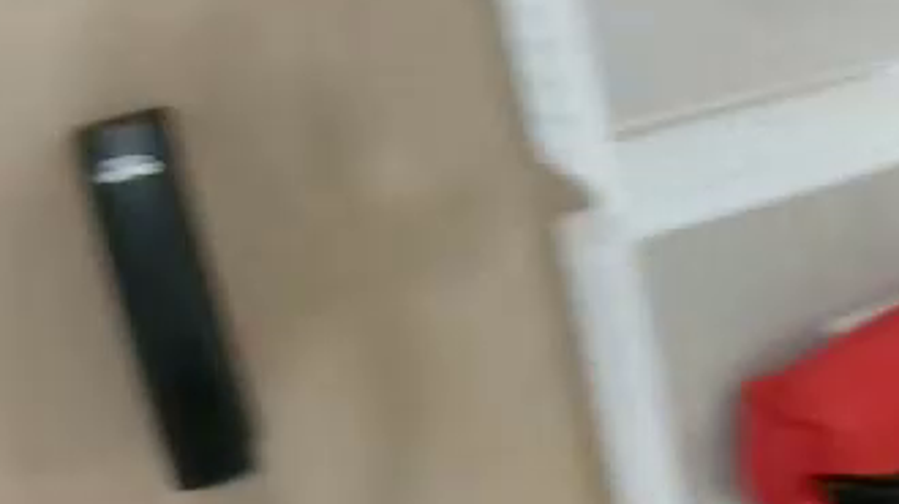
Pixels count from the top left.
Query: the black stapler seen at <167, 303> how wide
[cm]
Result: 3.0 cm
